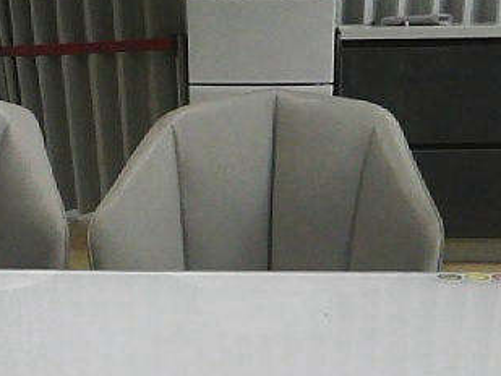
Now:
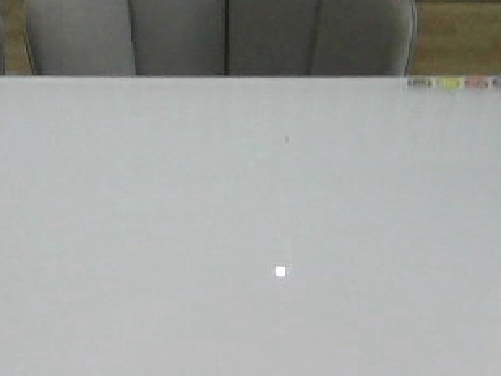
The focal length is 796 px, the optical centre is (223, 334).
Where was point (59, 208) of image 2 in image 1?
[108, 362]
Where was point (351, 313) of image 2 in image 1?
out of view
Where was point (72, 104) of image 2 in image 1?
[126, 287]
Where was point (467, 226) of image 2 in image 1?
out of view
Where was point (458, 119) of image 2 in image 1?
[488, 302]
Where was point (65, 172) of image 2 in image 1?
[117, 335]
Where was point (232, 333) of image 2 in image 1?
out of view
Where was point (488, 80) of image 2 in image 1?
out of view
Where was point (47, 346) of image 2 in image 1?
out of view
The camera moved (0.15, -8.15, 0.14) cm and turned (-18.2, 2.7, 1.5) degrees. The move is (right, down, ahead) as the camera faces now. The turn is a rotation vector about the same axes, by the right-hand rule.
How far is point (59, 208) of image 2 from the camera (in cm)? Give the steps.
Match in image 1: (108, 362)
Lens distortion: small
Without the rotation = (108, 362) rotated by (18.2, -2.7, -1.5) degrees = (61, 106)
Parallax in y = 106 - 208 = -102 px
Pixels from centre = 106 - 334 = -228 px
Depth = (focal length * move down - pixels from centre * move ahead) / parallax = (796 * (-8.15) - (-228) * 0.14) / (-102) = (-6487.4 - (-31.92)) / (-102) = -6455.48 / (-102) = 63.3 cm
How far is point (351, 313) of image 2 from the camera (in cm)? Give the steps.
Match in image 1: out of view, so can't triangulate
Depth by eye ~ 52.8 cm
